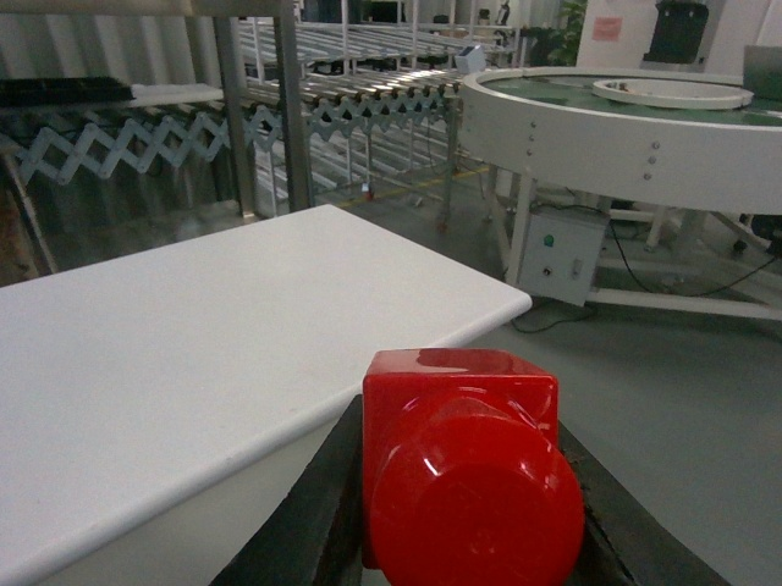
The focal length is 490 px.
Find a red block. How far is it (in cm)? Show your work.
Pixel: (458, 427)
Opposite edges: (363, 467), (570, 467)
Span in the image = 570 − 363 = 207 px
True span ≈ 3.0 cm
Distance = focal length × true span / span in the image = 490 × 3.0 / 207 = 7.1 cm
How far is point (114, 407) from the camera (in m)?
0.474
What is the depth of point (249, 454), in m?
0.431
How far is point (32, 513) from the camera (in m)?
0.373
